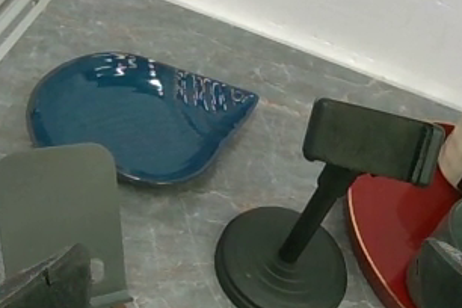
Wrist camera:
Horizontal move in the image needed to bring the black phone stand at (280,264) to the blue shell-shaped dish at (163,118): left.
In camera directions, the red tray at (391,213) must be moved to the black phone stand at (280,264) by 11.1cm to the left, 3.6cm down and 9.7cm back.
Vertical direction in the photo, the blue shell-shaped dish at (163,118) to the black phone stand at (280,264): down.
